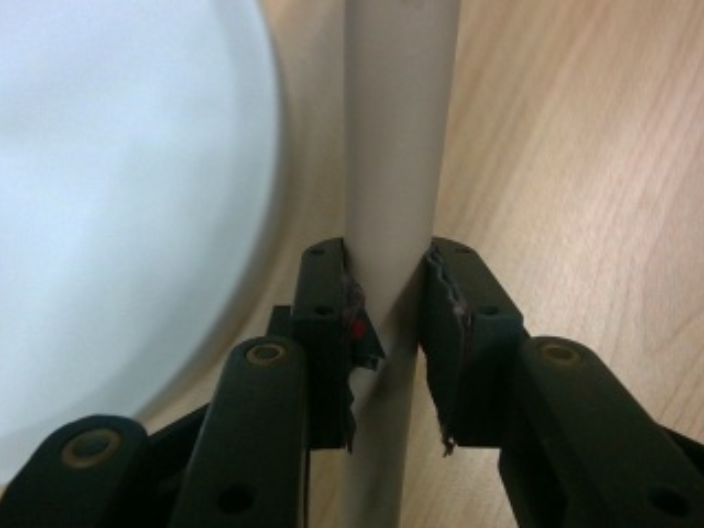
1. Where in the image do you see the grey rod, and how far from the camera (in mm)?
(392, 166), 81 millimetres
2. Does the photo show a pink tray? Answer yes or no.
No
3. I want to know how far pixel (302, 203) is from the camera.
146 millimetres
